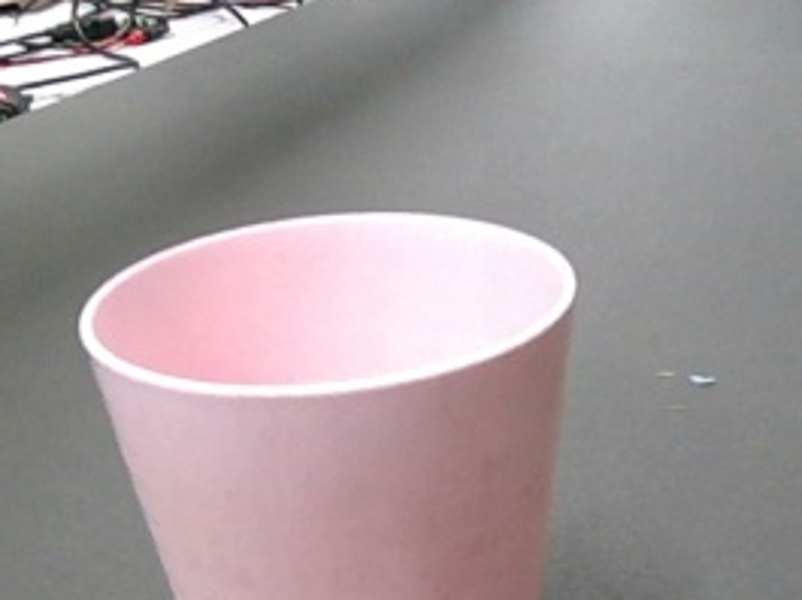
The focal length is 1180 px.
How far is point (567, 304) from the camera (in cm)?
17.2
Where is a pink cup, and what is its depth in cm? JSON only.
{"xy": [355, 531], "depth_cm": 16.6}
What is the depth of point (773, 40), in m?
0.813
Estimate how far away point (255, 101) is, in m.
0.709
